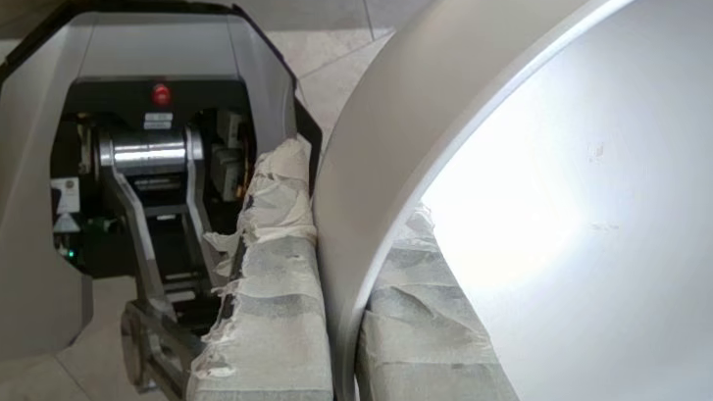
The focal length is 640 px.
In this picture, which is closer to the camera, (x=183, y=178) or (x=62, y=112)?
(x=62, y=112)

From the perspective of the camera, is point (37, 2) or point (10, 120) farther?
point (37, 2)

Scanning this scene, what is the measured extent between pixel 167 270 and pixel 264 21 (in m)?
0.518

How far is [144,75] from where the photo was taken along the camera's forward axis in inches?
34.15

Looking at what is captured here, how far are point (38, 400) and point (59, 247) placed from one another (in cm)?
59.5

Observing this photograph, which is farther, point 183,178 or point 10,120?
point 183,178

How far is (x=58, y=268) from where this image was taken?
3.122ft

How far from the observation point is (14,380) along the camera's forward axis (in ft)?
4.187

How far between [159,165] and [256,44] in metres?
0.240

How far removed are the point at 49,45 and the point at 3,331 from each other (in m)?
0.472

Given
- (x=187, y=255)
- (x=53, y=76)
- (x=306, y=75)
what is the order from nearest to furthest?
(x=53, y=76)
(x=187, y=255)
(x=306, y=75)

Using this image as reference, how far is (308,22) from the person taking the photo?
48.10 inches

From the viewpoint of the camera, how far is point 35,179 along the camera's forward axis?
0.860 metres

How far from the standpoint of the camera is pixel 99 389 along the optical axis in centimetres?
139.9

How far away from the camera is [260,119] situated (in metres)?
0.978

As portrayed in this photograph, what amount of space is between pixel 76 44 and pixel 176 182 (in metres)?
0.269

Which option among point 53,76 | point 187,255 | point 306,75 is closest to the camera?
point 53,76

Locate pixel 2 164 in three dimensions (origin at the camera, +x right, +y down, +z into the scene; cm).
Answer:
(-50.1, -5.1, 83.7)

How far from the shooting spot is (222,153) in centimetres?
104.2

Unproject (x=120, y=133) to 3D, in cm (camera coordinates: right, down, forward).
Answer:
(-36.0, -10.1, 92.4)

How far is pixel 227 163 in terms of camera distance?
1.036m

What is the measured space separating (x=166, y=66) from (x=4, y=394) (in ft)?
2.902

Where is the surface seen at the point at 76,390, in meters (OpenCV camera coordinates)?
(-0.639, 0.434, 1.369)
